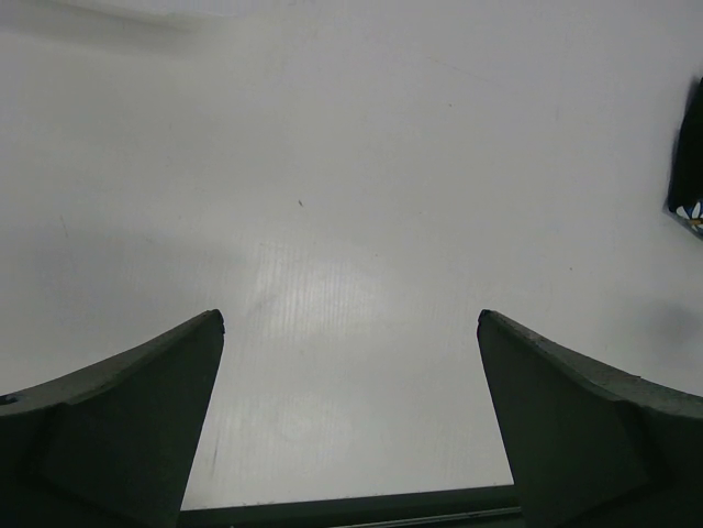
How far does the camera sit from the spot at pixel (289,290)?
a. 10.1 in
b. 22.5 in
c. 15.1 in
c
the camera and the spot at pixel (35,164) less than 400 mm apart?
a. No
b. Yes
b
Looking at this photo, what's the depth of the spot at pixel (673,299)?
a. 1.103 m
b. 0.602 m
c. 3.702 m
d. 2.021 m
b
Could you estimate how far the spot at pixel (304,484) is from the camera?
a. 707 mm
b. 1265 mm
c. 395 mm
c
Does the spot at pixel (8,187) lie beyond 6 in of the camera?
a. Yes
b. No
a
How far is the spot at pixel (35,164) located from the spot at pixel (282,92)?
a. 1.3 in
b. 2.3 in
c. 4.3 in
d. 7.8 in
d
